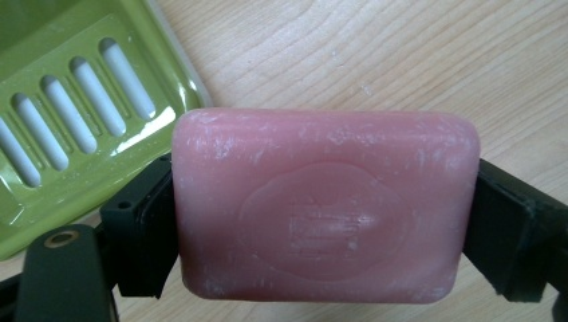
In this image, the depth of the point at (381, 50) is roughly 5.8 inches.
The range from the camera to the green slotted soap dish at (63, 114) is 5.7 inches.
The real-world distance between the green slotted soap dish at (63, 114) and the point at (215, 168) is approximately 4.8 inches.
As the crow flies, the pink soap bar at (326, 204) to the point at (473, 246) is 1.7 inches.
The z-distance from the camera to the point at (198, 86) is 4.9 inches.
